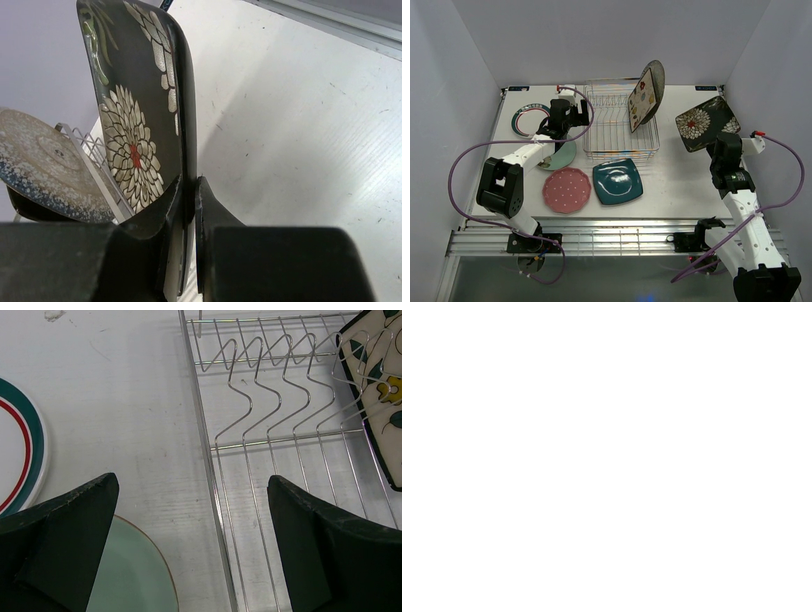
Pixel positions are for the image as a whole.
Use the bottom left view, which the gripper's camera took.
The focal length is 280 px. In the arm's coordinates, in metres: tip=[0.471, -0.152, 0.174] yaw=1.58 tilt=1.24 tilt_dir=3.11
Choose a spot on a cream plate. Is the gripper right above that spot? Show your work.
Cream plate: pixel (395, 412)
Going straight down, the gripper lands at: (178, 515)
Gap right in the picture ≈ 0.231 m
Gap up in the picture ≈ 0.107 m
Picture right, in the arm's axes = (cos(yaw), sin(yaw)) = (cos(1.58), sin(1.58)) = (-0.009, 1.000)
Picture up, in the arm's axes = (-sin(yaw), cos(yaw)) = (-1.000, -0.009)
Move = gap right × picture right + gap up × picture up = 0.231 × (-0.009, 1.000) + 0.107 × (-1.000, -0.009) = (-0.109, 0.230) m
Goal = tip + move = (0.471, -0.152) + (-0.109, 0.230) = (0.362, 0.078) m
Distance to move = √((-0.109)² + 0.230²) = 0.255 m
Lined up (within 0.02 m)? 0.255 ≥ 0.02, so no
